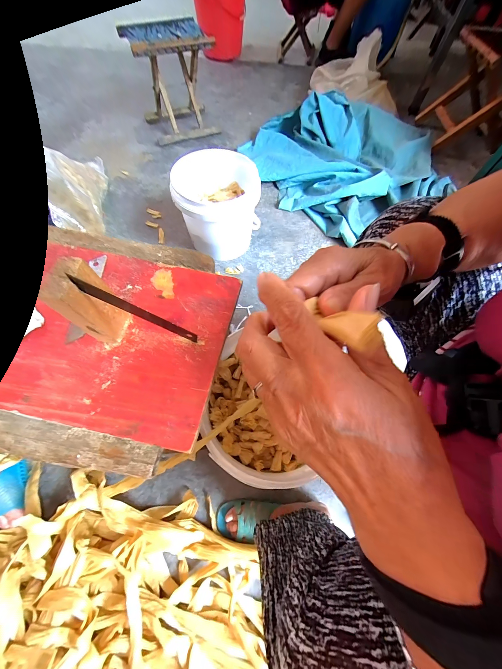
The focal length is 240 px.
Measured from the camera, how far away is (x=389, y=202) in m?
0.917

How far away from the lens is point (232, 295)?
0.240 metres

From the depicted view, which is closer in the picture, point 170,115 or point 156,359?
point 156,359

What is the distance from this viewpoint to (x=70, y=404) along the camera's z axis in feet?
0.633

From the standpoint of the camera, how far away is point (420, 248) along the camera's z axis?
207mm

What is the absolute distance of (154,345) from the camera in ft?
0.707

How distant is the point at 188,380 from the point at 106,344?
0.267 ft

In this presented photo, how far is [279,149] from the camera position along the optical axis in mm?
1004

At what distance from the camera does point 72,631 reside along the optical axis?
0.394m

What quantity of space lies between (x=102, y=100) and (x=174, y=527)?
165.2 centimetres

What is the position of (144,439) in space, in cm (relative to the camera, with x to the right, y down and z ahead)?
(-8.2, 8.1, 18.4)

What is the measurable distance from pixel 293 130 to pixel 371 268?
1.196m

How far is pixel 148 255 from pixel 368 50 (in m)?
1.708

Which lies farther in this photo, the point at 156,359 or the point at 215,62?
the point at 215,62

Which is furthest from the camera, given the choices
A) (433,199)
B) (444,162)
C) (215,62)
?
(215,62)

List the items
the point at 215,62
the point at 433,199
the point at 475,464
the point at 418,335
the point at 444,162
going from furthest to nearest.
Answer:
the point at 215,62 > the point at 444,162 > the point at 418,335 > the point at 433,199 > the point at 475,464

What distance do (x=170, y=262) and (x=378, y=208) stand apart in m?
0.965

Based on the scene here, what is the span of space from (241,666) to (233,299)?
2.050 ft

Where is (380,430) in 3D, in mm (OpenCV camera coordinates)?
(56, 42, 104)

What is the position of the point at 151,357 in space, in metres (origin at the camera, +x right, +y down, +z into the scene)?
(-0.088, 0.020, 0.211)

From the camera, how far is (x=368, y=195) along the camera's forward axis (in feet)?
2.917

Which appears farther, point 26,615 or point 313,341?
point 26,615

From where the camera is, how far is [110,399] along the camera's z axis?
19.5 cm
